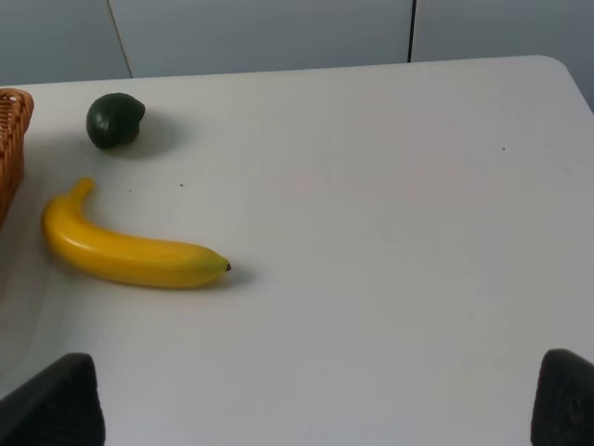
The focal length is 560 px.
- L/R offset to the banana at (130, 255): 4.8 inches to the left.
